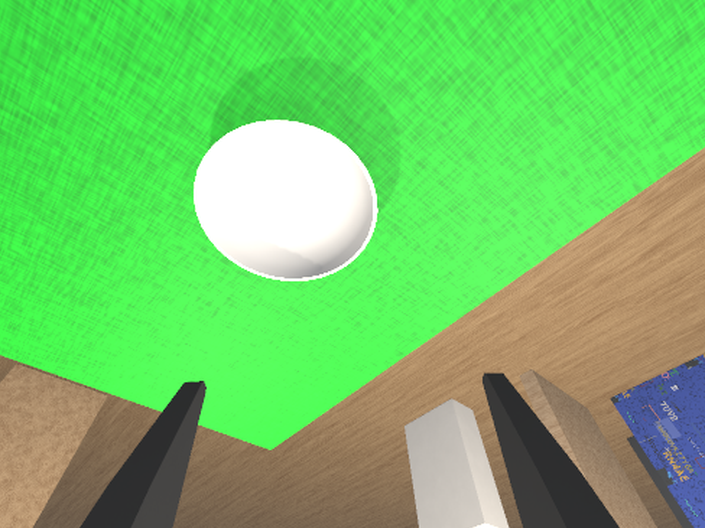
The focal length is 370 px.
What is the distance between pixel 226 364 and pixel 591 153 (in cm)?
42.8

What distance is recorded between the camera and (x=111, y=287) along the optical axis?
0.366 m

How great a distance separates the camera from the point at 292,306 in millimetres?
388

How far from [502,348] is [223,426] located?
4.387 feet

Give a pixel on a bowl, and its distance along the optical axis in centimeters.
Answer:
(285, 201), 30.8 centimeters

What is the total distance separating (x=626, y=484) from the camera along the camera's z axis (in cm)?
154.4

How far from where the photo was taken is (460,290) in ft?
1.247

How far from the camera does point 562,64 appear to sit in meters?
0.253

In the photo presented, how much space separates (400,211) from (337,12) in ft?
0.505

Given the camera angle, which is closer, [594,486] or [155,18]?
[155,18]

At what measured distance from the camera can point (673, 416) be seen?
1.600 metres

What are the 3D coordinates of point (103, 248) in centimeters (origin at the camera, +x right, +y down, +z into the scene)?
(-22.6, -1.4, 33.8)

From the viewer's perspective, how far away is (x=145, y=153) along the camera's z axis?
11.23 inches

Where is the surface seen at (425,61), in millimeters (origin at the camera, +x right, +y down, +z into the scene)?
(50, -139, 250)

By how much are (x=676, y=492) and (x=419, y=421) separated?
1046 mm

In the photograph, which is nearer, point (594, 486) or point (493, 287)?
point (493, 287)

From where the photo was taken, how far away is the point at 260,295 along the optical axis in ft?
1.236

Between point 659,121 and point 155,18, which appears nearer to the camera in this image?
point 155,18
